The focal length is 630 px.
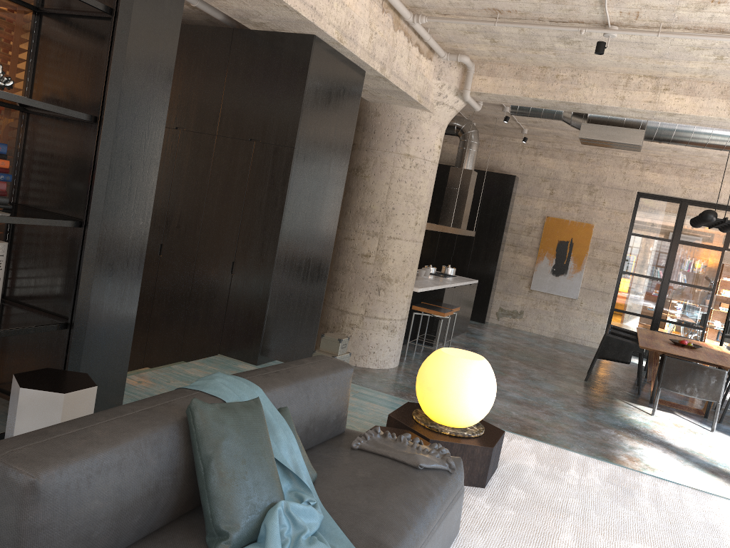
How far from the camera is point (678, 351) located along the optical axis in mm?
8301

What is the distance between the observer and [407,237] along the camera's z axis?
289 inches

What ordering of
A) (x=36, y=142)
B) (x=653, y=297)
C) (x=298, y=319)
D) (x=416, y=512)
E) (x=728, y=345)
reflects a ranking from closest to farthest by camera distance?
(x=416, y=512) < (x=36, y=142) < (x=298, y=319) < (x=728, y=345) < (x=653, y=297)

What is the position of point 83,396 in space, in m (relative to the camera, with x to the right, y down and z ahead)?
(-1.26, 0.54, 2.82)

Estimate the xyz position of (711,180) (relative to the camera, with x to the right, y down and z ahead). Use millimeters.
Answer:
(6318, -1698, 11541)

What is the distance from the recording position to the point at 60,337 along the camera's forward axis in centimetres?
327

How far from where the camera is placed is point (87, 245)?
122 inches

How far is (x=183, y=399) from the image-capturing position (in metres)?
1.94

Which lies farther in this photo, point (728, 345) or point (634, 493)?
point (728, 345)

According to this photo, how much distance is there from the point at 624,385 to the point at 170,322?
22.3 feet

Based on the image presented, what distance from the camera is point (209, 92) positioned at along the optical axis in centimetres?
509

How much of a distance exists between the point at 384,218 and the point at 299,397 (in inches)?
196

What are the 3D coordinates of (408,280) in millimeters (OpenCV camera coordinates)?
(513, 80, 7513)

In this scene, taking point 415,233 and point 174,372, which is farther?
point 415,233

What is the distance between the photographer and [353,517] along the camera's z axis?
80.5 inches

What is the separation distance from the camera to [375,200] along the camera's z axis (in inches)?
285

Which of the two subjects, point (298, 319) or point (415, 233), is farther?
point (415, 233)

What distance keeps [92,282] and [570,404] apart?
5.99 metres

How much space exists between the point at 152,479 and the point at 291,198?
3429 millimetres

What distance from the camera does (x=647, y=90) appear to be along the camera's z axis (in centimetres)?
636

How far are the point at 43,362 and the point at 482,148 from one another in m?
11.1

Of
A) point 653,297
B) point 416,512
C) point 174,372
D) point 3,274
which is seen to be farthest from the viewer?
point 653,297

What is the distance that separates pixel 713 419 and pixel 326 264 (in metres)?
5.14
